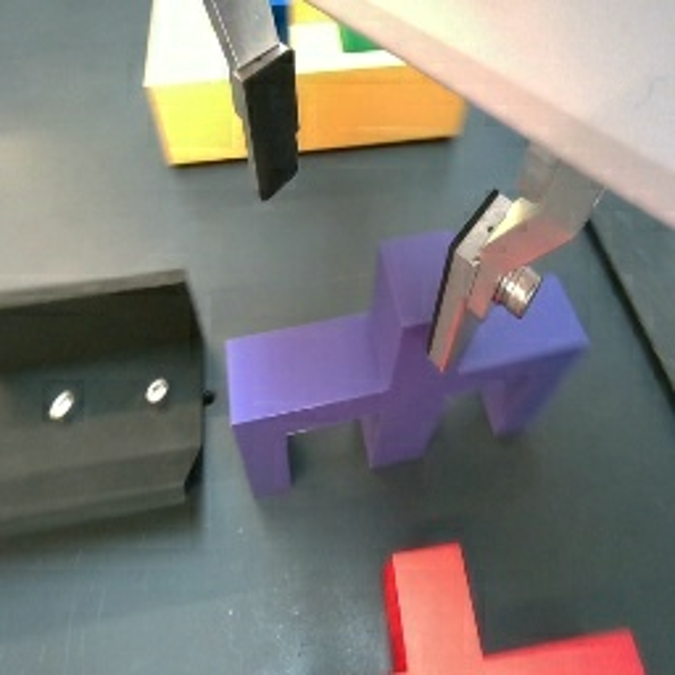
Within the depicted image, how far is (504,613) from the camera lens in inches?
7.68

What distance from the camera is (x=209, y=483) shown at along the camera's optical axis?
216 mm

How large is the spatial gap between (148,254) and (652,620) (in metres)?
0.324

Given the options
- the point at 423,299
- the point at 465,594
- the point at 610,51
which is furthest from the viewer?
the point at 465,594

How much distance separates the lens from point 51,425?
0.219 meters

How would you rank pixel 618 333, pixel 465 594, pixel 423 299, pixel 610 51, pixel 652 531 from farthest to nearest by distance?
pixel 618 333 > pixel 652 531 > pixel 465 594 > pixel 423 299 > pixel 610 51

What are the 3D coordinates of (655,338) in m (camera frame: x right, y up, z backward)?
(0.201, -0.001, -0.251)

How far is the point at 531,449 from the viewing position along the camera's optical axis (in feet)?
0.754

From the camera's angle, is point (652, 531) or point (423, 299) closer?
point (423, 299)

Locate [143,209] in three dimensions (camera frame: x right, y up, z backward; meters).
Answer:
(-0.135, 0.069, -0.296)

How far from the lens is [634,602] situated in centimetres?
19.9

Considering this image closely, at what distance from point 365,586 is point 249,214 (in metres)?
0.201

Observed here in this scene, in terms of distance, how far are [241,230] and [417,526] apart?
0.612ft

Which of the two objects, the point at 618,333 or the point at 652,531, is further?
the point at 618,333

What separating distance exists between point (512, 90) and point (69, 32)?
1.542ft

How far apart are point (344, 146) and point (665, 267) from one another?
226 mm

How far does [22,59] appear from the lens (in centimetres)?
37.0

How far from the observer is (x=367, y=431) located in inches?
8.51

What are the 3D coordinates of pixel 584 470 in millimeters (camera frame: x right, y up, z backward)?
(141, -55, -226)

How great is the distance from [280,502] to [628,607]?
17.4 centimetres

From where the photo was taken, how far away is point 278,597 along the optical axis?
19.5 centimetres

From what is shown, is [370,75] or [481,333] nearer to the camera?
[481,333]

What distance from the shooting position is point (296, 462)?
22.2 centimetres
